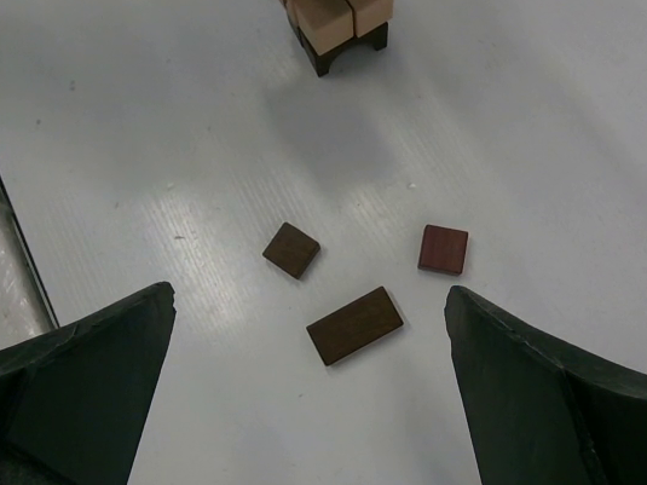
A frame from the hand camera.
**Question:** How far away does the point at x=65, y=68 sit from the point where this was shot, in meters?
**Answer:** About 0.396 meters

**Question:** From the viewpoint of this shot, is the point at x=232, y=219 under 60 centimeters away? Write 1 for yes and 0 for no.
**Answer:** 1

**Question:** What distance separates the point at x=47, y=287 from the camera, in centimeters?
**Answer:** About 36.1 centimeters

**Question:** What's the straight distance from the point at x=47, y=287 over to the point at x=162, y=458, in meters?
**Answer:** About 0.155 meters

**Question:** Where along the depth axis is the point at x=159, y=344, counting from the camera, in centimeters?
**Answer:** About 13.8 centimeters

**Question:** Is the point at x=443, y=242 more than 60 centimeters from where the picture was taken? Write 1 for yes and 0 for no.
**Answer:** 0

